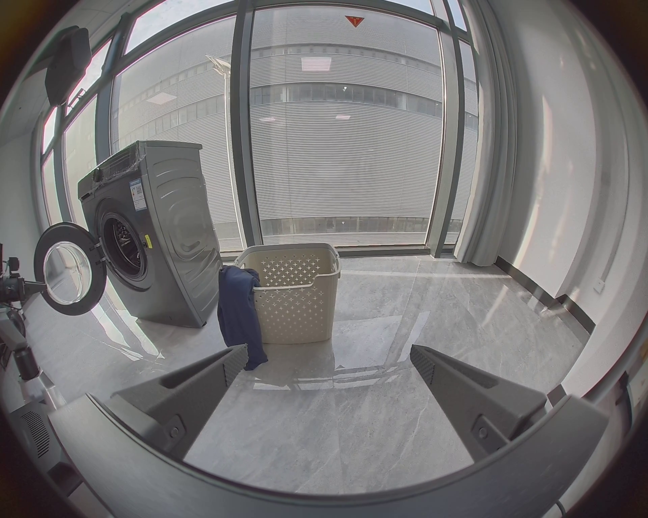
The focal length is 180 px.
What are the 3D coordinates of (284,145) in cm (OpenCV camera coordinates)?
(-26.5, -75.8, 103.3)

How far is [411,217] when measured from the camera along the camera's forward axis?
1.362 metres

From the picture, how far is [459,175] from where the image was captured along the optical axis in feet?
3.487

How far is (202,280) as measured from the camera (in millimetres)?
754

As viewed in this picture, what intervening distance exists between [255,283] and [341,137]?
1.083 metres

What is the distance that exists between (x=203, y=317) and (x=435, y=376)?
95.1 cm

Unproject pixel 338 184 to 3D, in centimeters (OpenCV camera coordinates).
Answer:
(10.3, -53.1, 120.1)

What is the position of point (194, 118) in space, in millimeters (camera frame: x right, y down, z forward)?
(-907, -980, 827)

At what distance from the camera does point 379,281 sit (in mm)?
1092

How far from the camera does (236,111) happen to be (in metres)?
0.773

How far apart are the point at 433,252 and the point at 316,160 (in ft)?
3.978

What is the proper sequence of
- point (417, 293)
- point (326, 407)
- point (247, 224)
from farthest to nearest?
point (247, 224), point (417, 293), point (326, 407)

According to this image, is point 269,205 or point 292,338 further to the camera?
point 269,205

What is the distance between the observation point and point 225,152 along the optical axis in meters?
0.988

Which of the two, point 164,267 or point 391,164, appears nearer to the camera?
point 164,267

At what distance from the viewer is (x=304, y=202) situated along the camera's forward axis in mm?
1244

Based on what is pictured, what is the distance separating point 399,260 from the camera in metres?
1.340

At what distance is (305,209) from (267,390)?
1.126 m

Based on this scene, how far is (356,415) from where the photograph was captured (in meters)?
0.435

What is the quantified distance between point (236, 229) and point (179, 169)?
744 mm

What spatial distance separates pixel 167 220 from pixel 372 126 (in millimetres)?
1293

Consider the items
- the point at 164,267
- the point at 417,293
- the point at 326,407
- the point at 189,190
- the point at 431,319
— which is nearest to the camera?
the point at 326,407

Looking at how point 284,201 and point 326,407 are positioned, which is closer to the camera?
point 326,407
